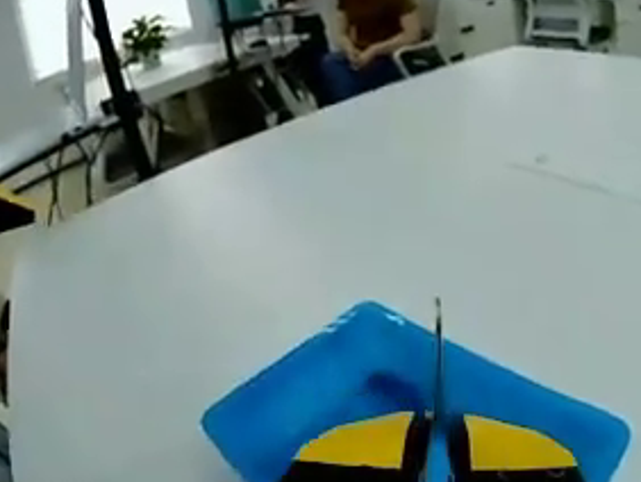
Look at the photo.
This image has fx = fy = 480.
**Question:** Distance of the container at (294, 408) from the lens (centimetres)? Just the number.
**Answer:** 26

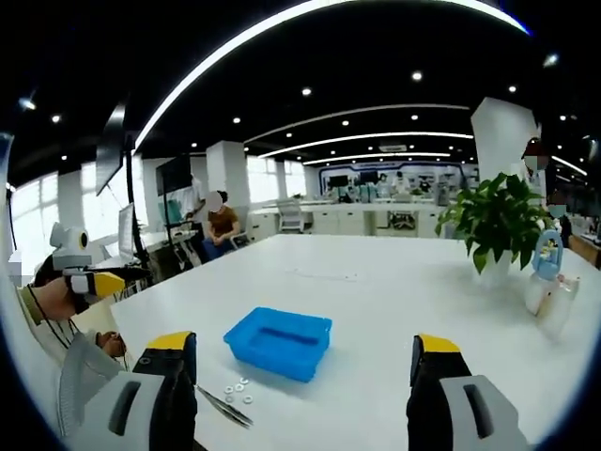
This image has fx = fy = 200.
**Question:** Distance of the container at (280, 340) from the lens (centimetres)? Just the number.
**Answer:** 35

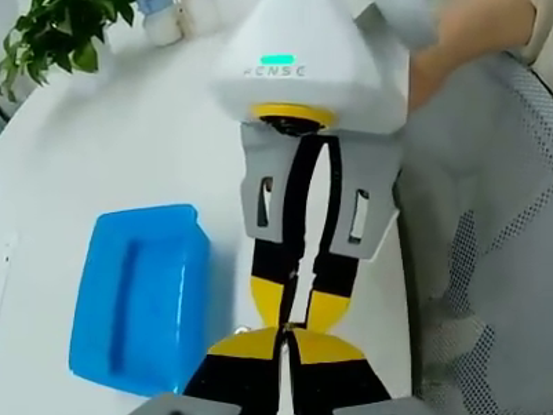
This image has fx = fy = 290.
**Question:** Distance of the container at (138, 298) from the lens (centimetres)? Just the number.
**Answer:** 26

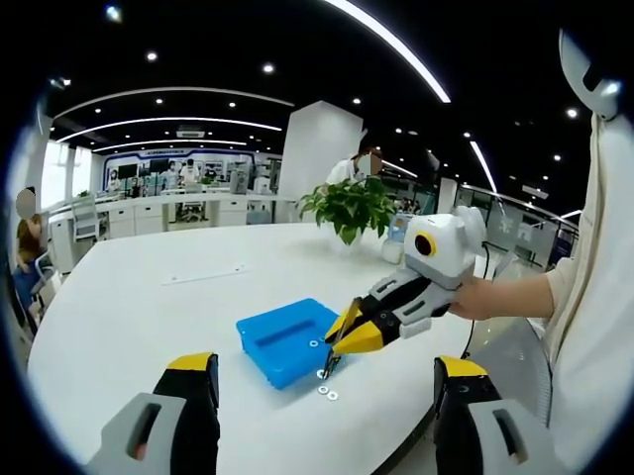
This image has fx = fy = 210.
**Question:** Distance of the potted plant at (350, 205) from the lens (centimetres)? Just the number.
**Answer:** 72

